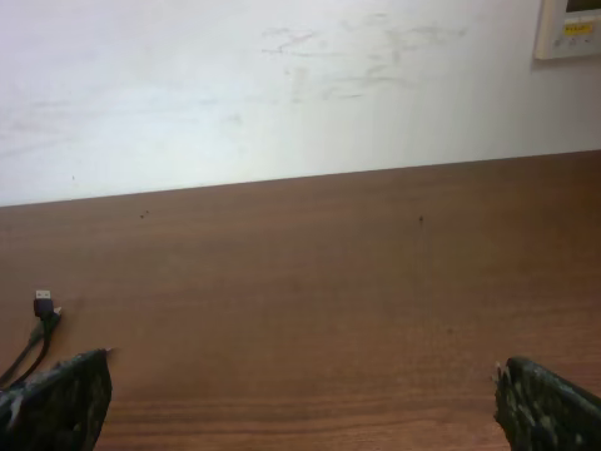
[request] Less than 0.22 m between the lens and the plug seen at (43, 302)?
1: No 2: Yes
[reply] 1: No
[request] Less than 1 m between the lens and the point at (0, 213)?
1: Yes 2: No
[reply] 1: Yes
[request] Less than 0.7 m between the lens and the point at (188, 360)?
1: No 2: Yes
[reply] 2: Yes
